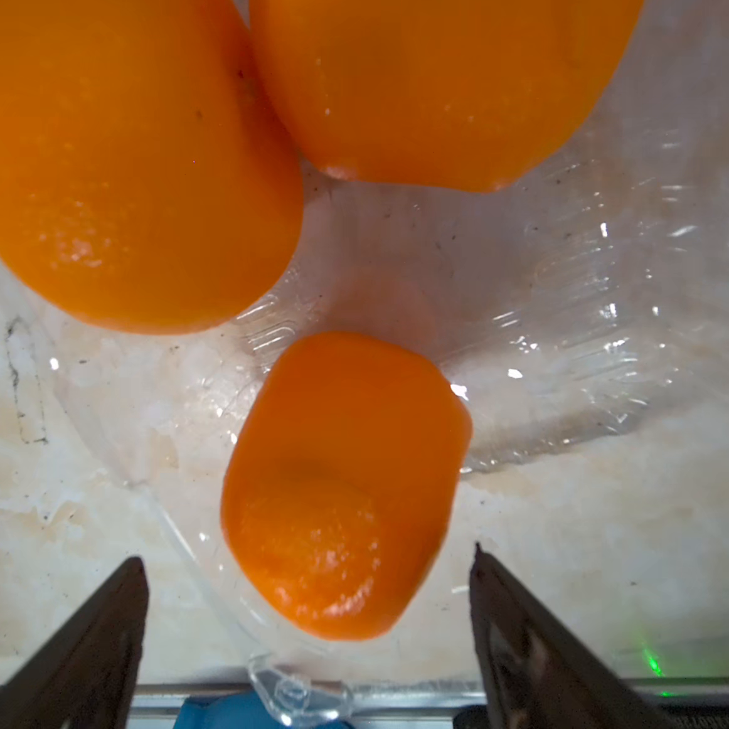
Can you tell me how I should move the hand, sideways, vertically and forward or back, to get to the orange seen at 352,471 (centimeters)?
1.1 centimetres right, 1.9 centimetres up and 1.4 centimetres forward
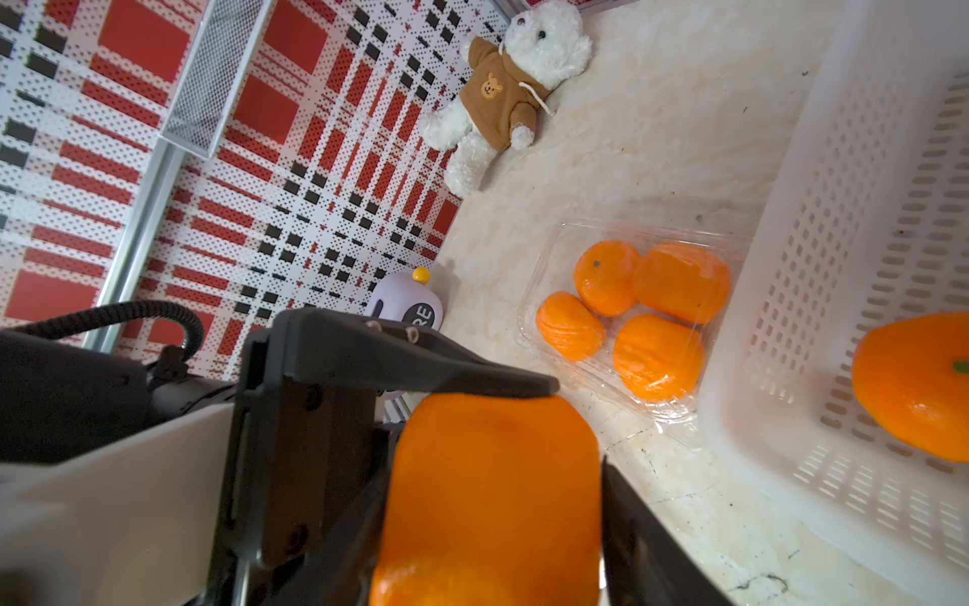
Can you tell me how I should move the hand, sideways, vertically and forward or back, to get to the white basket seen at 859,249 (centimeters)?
27.7 centimetres right, 0.5 centimetres up and 18.2 centimetres forward
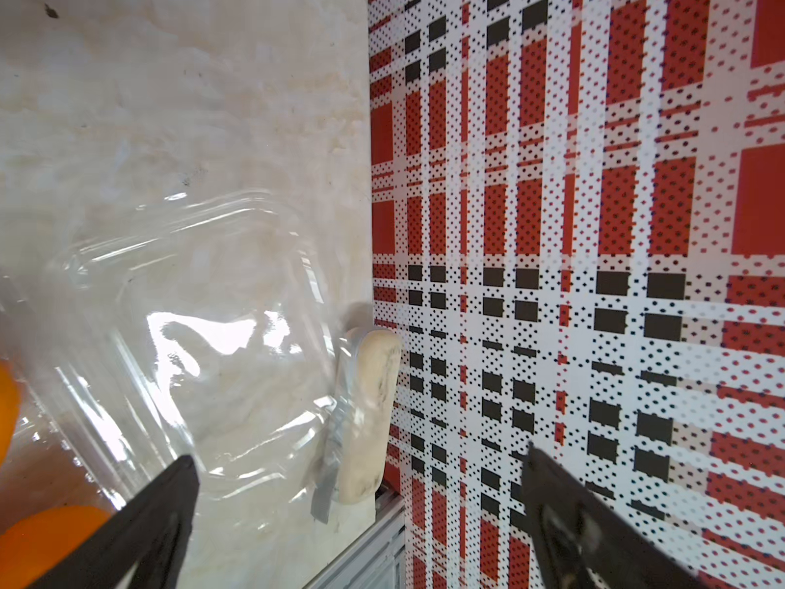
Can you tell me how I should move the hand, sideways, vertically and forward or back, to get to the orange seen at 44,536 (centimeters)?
16.3 centimetres left, 9.7 centimetres down and 3.7 centimetres forward
